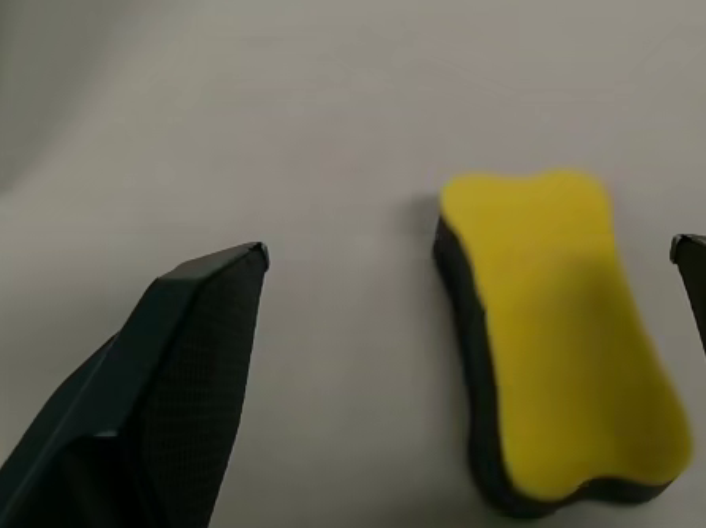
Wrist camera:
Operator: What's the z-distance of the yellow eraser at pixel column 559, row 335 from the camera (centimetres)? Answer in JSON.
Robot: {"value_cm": 11.4}
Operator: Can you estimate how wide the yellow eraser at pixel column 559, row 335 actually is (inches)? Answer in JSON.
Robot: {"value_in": 1.4}
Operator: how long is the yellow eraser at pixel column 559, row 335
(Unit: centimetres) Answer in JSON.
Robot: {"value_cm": 6.6}
